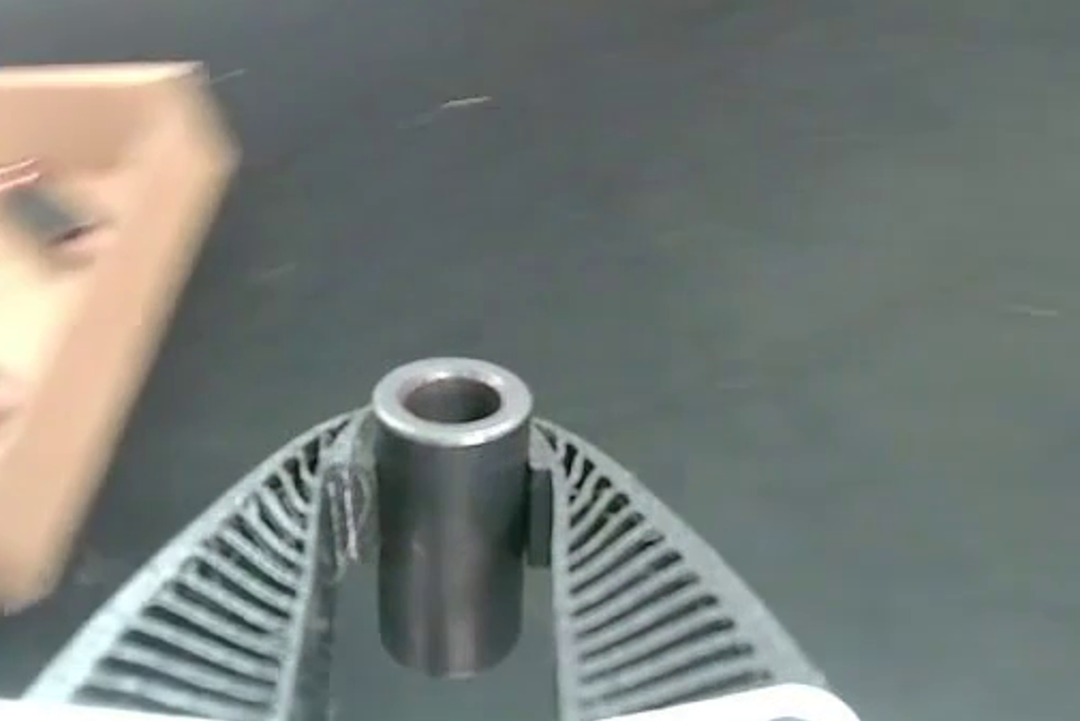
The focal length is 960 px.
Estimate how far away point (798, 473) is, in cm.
24.7
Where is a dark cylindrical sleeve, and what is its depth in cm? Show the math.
Location: (448, 525)
Edge pixels: (451, 358), (451, 677)
Apparent span = 677 - 358 = 319 px
Real span: about 4.2 cm
Distance = focal length * real span / apparent span = 960 * 4.2 / 319 = 12.6 cm
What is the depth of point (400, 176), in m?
0.343
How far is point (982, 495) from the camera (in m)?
0.237
